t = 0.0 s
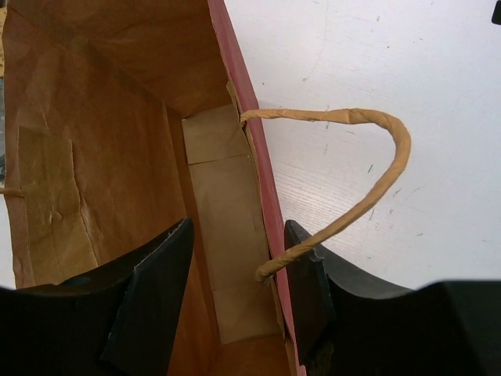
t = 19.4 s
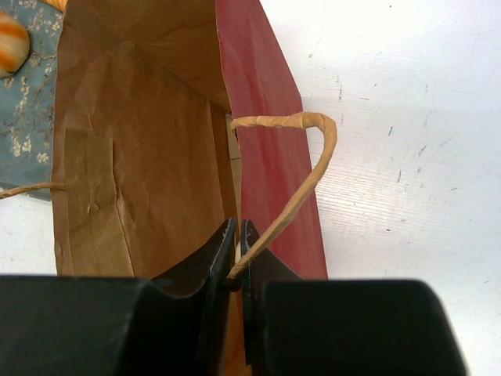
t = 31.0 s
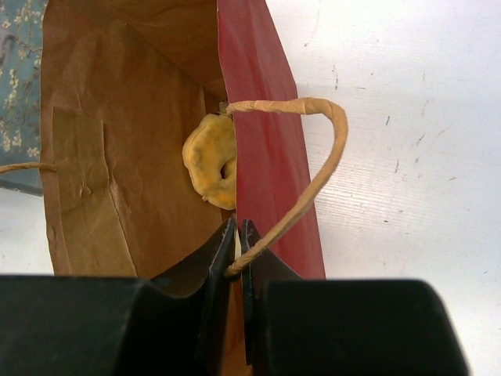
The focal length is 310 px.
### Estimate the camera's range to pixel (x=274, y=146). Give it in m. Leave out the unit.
0.205

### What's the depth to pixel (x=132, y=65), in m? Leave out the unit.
0.262

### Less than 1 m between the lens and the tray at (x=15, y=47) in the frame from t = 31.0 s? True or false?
true

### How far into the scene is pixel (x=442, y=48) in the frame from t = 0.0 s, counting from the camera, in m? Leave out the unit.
0.405

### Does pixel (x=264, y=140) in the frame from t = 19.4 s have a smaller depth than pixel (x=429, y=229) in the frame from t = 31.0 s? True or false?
true

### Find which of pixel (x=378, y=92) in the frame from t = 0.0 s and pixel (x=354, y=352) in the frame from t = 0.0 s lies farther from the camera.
pixel (x=378, y=92) in the frame from t = 0.0 s

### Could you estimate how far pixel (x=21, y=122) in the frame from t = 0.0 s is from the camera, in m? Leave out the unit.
0.181

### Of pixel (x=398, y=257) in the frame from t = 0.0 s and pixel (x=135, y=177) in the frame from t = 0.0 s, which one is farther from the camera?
pixel (x=398, y=257) in the frame from t = 0.0 s

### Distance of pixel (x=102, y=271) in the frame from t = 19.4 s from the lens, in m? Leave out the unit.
0.203

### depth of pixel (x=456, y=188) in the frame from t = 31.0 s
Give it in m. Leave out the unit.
0.363

